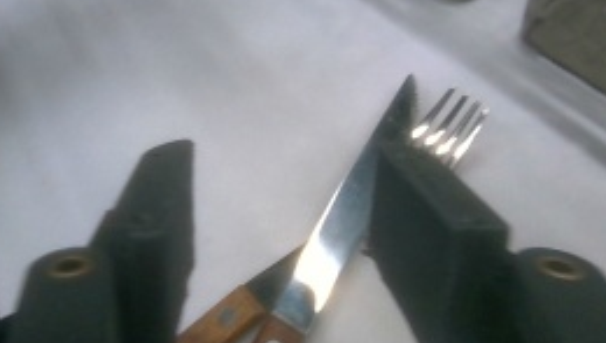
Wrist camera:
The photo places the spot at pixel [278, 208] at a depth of 7.8 inches.
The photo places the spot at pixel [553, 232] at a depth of 7.1 inches.
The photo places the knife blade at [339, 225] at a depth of 7.1 inches.
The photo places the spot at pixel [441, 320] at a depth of 3.1 inches.
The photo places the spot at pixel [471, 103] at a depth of 8.1 inches.
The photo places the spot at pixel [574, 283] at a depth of 2.7 inches.
